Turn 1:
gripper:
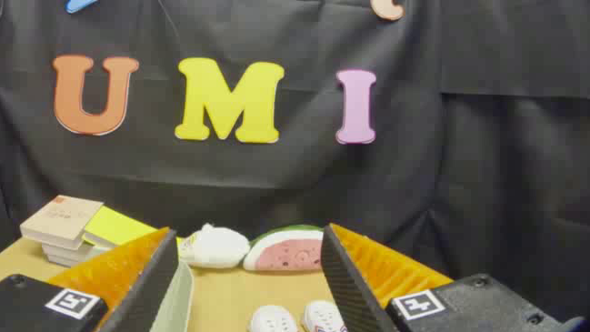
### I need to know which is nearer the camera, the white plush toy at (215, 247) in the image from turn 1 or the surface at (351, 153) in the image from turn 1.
The white plush toy at (215, 247) in the image from turn 1 is nearer the lens.

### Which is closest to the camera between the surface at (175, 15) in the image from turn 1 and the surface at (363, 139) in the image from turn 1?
It's the surface at (175, 15) in the image from turn 1.

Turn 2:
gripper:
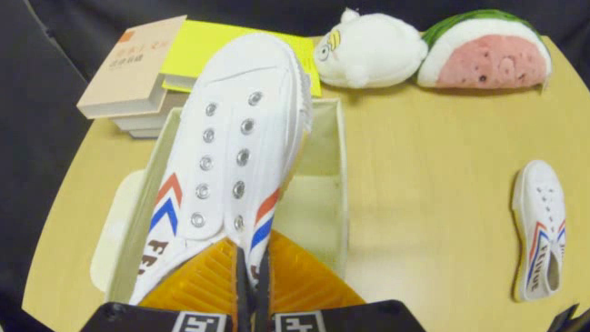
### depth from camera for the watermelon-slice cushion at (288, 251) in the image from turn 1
It's 30.1 inches away.

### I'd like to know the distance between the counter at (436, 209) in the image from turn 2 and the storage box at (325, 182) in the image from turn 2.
Looks like 6.5 inches.

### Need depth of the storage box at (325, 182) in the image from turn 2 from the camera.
Around 16.2 inches.

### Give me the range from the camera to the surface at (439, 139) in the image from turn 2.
16.8 inches, roughly.

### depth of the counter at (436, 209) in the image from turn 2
The camera is 14.3 inches from the counter at (436, 209) in the image from turn 2.

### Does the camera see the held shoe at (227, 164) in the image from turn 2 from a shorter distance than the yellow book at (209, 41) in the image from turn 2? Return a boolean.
true

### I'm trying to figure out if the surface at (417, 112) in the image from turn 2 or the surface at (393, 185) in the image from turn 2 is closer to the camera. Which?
That's the surface at (393, 185) in the image from turn 2.

